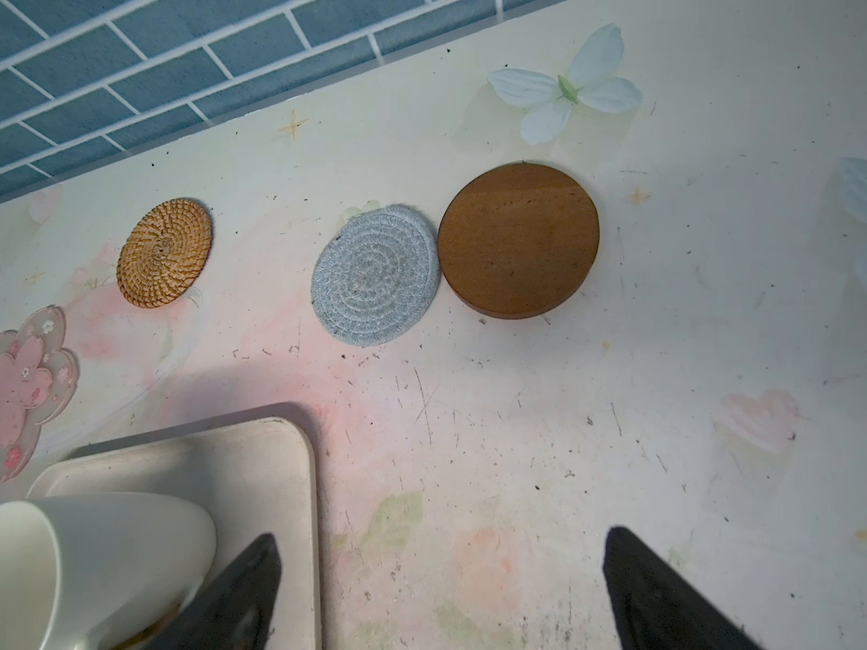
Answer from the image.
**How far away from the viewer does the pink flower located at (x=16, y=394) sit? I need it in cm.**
roughly 36.2 cm

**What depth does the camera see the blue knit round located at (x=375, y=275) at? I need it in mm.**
roughly 286 mm

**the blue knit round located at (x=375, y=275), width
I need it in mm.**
roughly 113 mm

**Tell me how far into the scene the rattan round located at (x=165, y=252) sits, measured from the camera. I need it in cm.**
roughly 35.2 cm

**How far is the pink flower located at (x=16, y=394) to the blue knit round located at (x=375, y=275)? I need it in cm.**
roughly 38.8 cm

